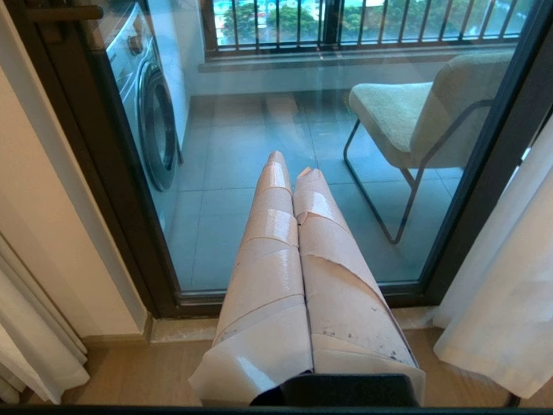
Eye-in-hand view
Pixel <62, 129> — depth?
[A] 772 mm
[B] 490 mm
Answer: [A]
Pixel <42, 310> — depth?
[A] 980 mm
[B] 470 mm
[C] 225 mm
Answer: [A]
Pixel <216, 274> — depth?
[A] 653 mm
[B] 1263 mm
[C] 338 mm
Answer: [B]
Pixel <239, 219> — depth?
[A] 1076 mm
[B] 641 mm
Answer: [A]
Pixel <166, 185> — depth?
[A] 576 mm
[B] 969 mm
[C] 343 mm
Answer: [B]
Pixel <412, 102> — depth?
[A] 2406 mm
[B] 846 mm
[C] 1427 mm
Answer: [B]
